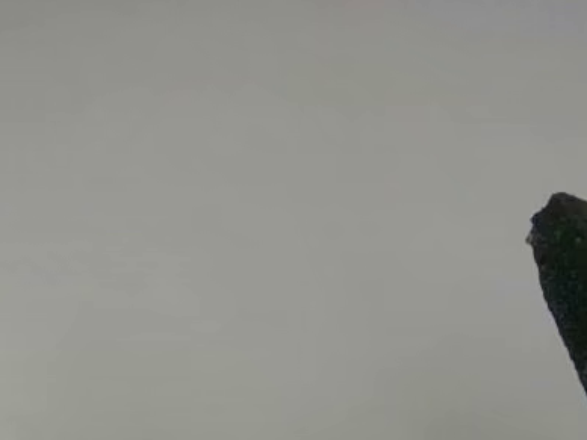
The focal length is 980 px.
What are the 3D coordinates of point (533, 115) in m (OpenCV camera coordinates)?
(0.084, -0.038, 0.384)

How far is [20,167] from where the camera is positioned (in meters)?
0.35

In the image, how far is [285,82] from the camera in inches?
15.58

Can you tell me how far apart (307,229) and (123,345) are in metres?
0.08

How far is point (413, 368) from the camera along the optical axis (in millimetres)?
286

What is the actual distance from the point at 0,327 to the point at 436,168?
160 millimetres

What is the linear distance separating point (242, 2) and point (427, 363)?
21.9cm

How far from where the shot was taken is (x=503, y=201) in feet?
1.13

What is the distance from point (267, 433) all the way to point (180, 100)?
0.16 m

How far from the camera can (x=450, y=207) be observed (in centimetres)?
34.0

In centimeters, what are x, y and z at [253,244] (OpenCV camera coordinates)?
(-1.4, 0.8, 32.2)

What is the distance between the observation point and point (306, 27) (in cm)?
42.8

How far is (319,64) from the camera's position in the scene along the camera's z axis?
40.6 centimetres

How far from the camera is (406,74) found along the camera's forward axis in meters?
0.40

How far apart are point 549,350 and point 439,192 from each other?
7.2 cm

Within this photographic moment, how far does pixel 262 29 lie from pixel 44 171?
0.420ft

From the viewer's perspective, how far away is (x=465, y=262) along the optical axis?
1.051 feet

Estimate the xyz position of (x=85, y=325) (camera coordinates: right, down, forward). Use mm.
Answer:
(-63, 32, 290)
